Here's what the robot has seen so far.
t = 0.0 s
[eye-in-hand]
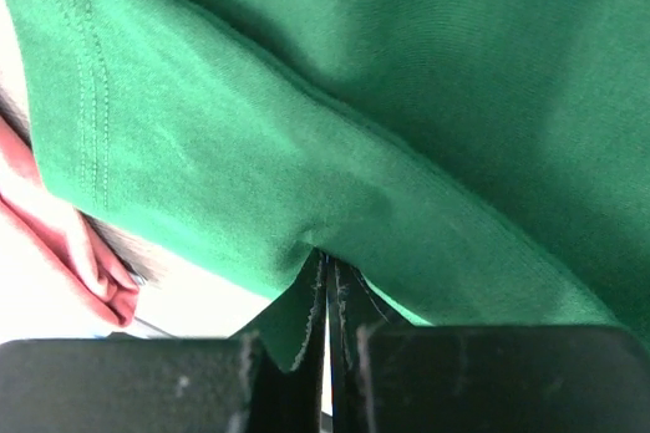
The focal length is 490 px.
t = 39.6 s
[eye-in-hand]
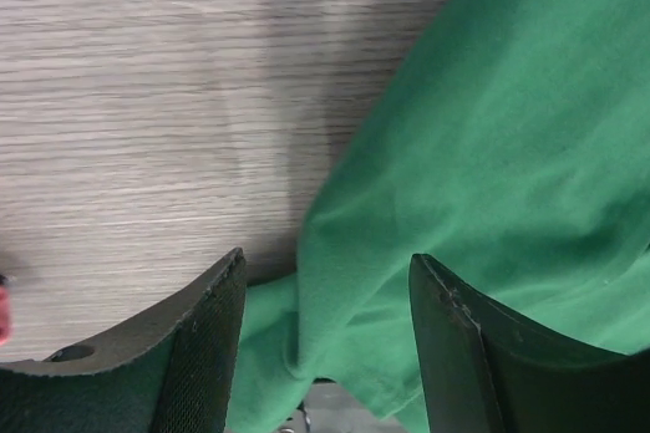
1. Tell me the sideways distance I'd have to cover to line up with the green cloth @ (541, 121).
62 millimetres to the right
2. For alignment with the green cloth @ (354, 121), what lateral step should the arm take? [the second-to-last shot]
6 millimetres to the right
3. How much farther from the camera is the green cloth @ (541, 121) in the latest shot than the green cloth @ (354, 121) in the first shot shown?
38 millimetres
